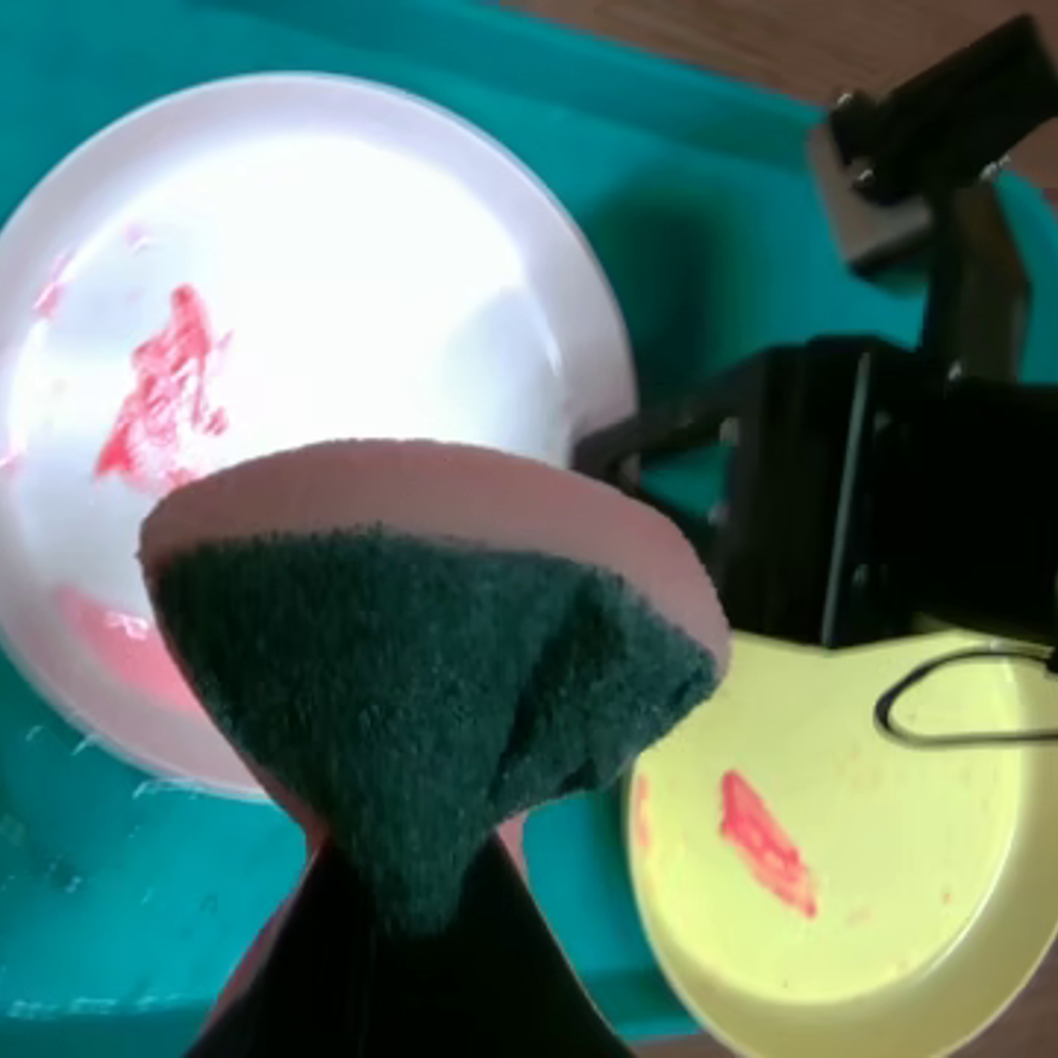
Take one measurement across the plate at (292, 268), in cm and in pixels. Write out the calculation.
True span ~ 18.9 cm
Edges: (1, 640), (490, 140)
Span in the image = sqrt((490 - 1)**2 + (640 - 140)**2) = 699 px
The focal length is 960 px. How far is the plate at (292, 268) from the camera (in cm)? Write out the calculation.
Depth = focal length * true span / span in the image = 960 * 18.9 / 699 = 26.0 cm
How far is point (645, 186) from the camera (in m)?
0.30
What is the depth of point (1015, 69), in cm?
20.0
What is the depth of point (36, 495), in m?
0.24
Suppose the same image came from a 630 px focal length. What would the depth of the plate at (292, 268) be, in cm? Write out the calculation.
Depth = focal length * true span / span in the image = 630 * 18.9 / 699 = 17.0 cm
